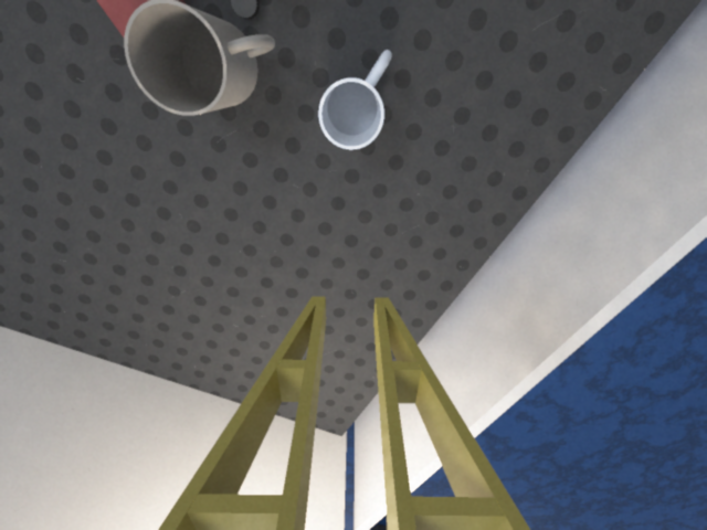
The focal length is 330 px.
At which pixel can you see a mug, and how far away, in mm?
[354,108], 411 mm

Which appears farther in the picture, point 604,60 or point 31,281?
point 31,281

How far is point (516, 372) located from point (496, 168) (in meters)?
0.272

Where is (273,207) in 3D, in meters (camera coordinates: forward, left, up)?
(0.479, 0.115, 0.084)

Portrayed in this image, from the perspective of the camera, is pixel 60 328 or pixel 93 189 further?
pixel 60 328

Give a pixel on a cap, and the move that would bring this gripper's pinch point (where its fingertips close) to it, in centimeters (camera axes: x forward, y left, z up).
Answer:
(245, 8), offset (25.0, 11.4, 28.9)

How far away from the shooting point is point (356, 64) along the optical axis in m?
0.391

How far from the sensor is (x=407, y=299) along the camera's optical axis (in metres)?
0.558

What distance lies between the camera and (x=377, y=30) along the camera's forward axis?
375mm

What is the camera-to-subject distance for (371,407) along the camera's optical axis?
767 mm

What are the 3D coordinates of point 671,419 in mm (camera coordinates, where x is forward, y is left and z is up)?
(1851, -1768, -858)

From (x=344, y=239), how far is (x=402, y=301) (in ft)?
0.498

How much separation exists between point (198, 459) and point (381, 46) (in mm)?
689

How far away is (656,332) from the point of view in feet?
5.071

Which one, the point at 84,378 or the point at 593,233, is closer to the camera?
the point at 593,233

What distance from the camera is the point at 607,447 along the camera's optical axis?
6.523 ft

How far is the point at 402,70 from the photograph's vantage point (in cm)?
39.4

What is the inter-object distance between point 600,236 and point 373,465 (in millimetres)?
561

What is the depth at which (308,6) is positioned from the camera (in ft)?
1.196
